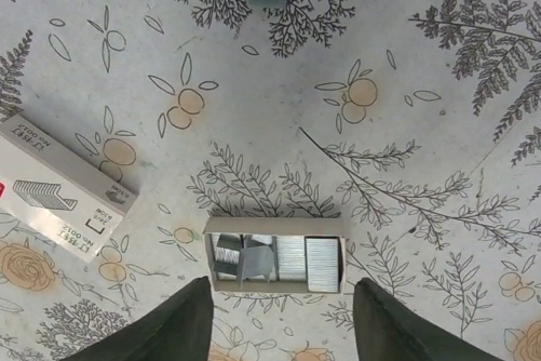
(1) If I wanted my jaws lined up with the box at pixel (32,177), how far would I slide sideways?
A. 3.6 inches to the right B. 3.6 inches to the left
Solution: B
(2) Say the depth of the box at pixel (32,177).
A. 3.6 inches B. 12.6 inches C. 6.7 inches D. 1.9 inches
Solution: C
